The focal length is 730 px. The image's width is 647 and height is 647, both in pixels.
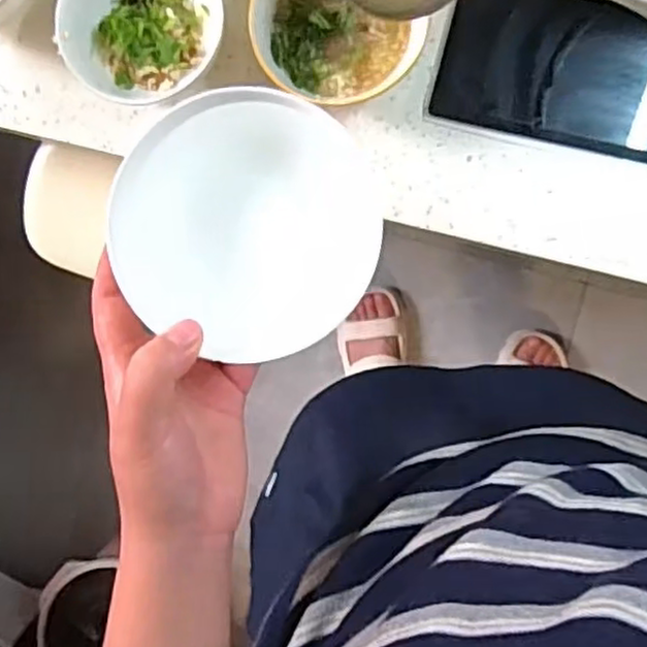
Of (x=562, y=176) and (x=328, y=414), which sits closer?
(x=562, y=176)

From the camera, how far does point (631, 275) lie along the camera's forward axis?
1.925ft

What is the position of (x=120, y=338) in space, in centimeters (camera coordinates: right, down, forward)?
(-10.9, 0.8, 38.8)

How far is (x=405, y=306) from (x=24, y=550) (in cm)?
102.4

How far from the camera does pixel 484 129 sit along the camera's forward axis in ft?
1.903

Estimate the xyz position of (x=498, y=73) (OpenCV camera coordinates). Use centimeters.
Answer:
(13.6, -19.4, 56.8)

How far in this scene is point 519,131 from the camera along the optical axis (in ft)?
1.897

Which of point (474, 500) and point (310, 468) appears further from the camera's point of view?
point (310, 468)

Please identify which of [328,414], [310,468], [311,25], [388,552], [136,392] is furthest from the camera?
[328,414]

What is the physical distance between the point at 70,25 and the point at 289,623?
44.8 centimetres

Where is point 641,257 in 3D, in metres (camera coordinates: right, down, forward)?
(0.242, -0.052, 0.584)

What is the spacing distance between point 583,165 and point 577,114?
0.040 metres

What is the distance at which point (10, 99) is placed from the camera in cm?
59.3

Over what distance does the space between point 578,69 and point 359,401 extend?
0.334 metres

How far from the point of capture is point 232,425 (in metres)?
0.416

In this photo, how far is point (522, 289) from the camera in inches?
56.95

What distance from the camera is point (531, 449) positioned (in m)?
0.412

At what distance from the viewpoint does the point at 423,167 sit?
0.586m

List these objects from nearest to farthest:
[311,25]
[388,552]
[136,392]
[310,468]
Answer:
[136,392] < [388,552] < [311,25] < [310,468]

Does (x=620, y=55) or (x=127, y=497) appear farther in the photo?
(x=620, y=55)

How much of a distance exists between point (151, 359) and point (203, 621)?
0.140 metres

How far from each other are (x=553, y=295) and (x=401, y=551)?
1.138m

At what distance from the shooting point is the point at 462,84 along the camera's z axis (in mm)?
572
